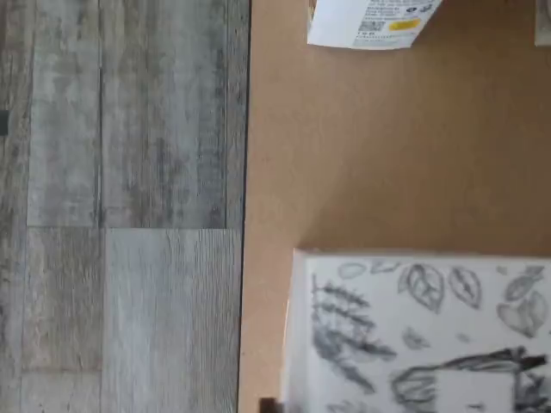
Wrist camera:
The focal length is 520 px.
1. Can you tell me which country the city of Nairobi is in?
Nairobi is in Kenya.
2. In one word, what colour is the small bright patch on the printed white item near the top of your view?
Yellow
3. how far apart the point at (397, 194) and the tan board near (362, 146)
3.3cm
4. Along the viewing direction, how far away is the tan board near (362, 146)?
28.7cm
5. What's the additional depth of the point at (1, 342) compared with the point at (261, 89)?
6.2cm
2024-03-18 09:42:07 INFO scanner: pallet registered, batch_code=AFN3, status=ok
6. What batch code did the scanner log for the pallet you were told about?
AFN3
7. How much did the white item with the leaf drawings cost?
I can't tell its price from what I can see.
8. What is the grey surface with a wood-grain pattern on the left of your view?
A wood-look floor
